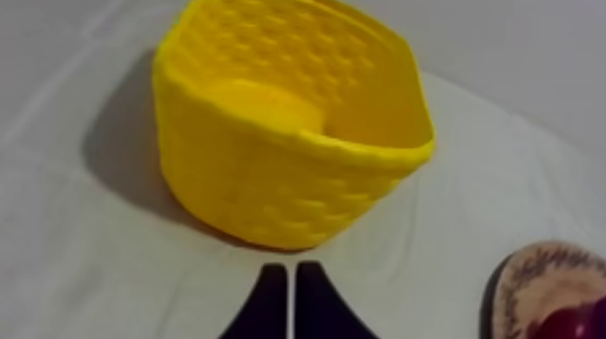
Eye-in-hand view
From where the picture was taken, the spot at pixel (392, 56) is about 44 centimeters away.
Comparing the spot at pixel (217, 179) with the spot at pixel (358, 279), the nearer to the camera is the spot at pixel (217, 179).
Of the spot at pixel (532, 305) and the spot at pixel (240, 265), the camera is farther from the spot at pixel (532, 305).
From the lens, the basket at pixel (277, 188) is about 31 centimeters away.
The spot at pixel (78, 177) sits 35 centimeters from the camera.
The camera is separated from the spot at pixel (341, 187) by 31 centimeters.
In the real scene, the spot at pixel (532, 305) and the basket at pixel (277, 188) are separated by 27 centimeters, point to point.
